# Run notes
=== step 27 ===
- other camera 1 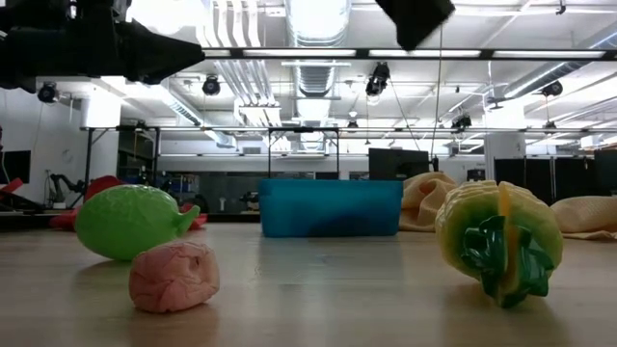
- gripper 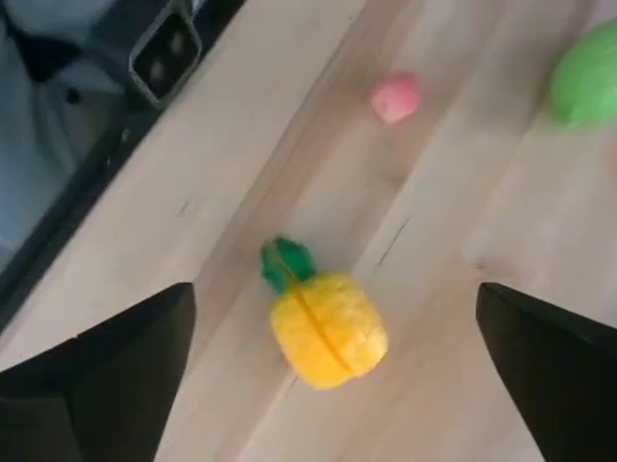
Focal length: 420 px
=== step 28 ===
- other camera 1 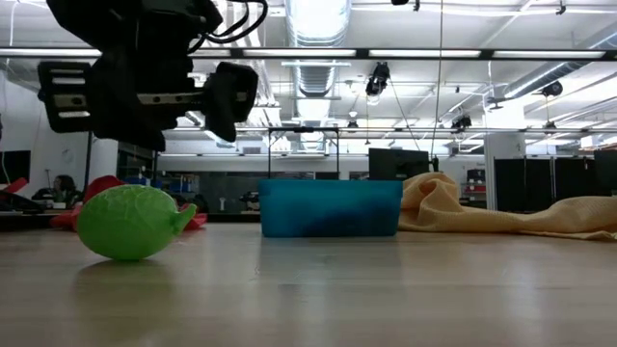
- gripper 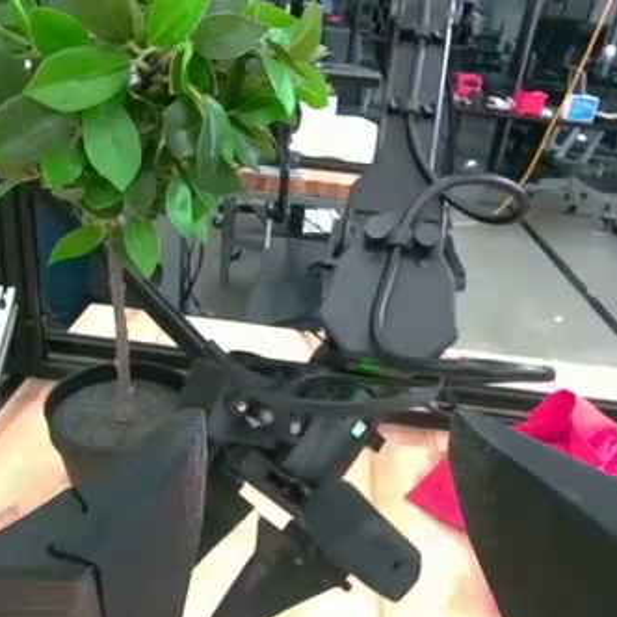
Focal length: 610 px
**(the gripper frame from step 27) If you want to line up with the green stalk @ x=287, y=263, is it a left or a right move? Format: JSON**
{"result": "left"}

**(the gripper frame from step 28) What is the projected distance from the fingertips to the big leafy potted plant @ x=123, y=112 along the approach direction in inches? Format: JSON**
{"result_in": 7.7}

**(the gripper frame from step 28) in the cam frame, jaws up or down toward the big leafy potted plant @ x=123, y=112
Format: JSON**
{"result": "up"}

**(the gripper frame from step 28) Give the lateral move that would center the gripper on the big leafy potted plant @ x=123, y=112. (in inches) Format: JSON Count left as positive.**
{"left_in": 3.3}

